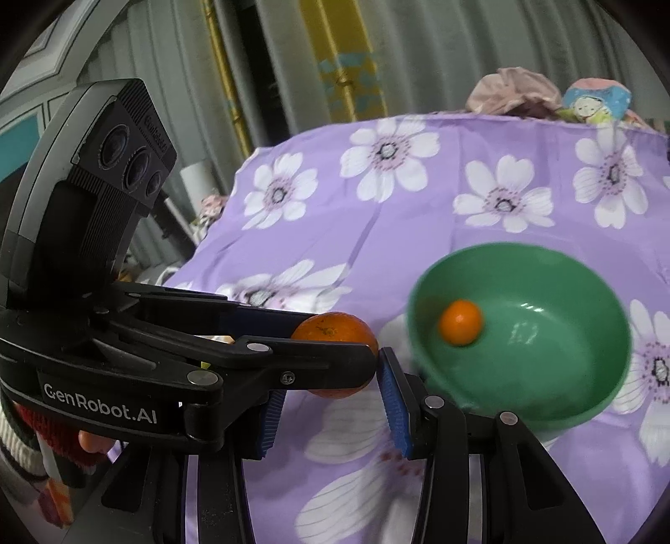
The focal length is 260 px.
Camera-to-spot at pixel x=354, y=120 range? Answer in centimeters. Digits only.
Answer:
87.1
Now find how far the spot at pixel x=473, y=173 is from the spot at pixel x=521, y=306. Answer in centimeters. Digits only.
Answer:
37.7
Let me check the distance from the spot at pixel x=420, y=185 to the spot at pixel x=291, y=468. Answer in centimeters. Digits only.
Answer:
56.5
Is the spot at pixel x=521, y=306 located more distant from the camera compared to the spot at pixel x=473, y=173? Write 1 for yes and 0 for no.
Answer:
0
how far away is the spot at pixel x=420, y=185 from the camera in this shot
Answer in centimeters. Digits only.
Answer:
52.4
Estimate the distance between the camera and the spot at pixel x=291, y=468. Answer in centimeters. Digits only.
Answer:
17.3
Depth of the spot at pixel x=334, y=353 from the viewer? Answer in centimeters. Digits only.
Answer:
8.7
